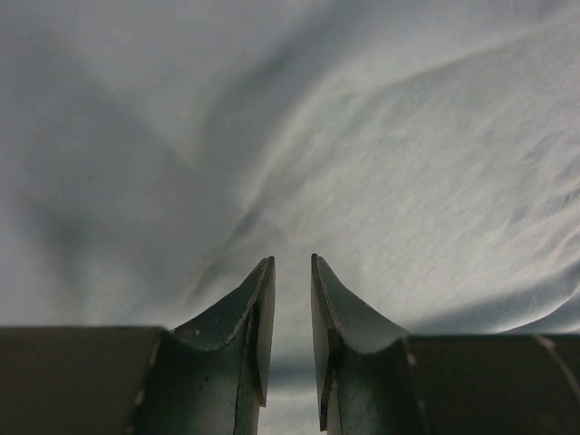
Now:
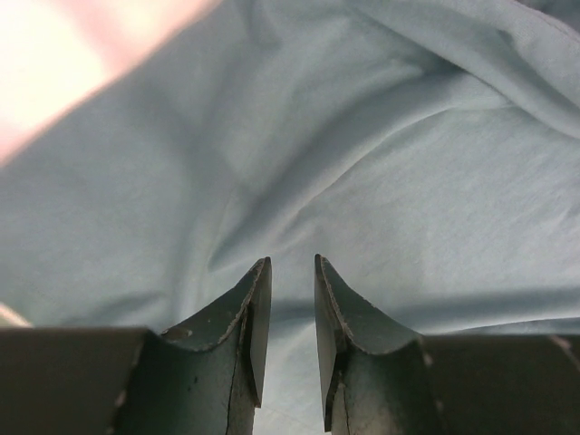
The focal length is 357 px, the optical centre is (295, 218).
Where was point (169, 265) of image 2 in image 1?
hidden
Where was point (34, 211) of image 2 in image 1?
out of view
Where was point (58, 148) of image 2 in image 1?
out of view
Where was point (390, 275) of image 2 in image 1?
hidden
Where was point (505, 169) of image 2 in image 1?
[441, 184]
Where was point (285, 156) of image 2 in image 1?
[168, 210]
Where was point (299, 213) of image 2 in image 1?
[202, 273]
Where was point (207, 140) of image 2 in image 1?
[48, 206]
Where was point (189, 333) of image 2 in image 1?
on the gripper
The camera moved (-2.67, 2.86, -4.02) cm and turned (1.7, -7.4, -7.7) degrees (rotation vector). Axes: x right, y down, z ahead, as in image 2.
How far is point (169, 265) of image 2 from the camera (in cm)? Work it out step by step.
In image 1: hidden, so can't triangulate
Depth ≈ 21.1 cm
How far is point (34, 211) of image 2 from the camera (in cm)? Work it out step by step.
In image 1: out of view, so can't triangulate
Depth ≈ 18.4 cm
